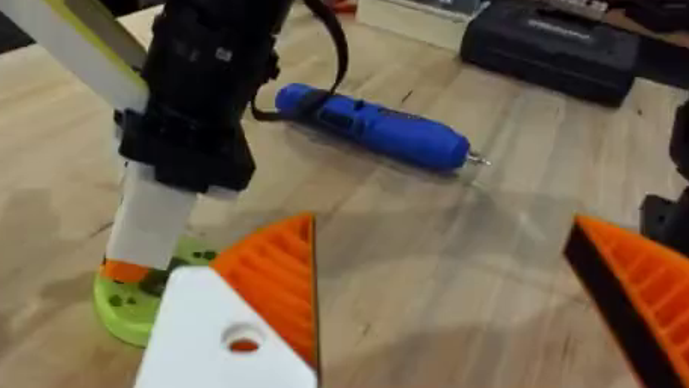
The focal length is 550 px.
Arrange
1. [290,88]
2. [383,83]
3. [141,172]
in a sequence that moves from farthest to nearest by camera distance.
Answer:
[383,83] > [290,88] > [141,172]

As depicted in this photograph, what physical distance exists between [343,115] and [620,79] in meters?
0.409

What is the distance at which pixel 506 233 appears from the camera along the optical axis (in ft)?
1.587

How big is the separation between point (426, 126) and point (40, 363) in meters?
0.383

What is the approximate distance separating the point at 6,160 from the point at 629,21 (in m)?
1.134

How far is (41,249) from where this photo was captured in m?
0.377

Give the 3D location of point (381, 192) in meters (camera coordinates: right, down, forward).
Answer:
(0.033, -0.001, 0.506)

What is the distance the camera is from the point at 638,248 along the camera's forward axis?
15.0 centimetres

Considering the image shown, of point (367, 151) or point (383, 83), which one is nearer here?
point (367, 151)

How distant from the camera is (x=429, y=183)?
0.532 metres

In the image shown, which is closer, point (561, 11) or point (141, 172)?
point (141, 172)

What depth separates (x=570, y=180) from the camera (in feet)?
1.900

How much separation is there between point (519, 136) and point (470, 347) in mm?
342

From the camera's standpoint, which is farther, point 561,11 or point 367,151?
point 561,11

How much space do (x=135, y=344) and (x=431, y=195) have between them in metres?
0.295

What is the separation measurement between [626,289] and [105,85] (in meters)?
0.224

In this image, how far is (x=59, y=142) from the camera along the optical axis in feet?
1.597

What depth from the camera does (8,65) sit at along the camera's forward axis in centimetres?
59.5

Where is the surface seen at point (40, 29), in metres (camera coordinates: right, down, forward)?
(-0.131, -0.071, 0.230)

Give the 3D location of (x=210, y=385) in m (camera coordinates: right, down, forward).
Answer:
(-0.023, 0.033, 0.094)

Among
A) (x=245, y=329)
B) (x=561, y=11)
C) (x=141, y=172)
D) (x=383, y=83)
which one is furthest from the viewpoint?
(x=561, y=11)

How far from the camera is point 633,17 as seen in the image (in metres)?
1.152

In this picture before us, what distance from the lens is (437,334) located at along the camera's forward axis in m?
0.375
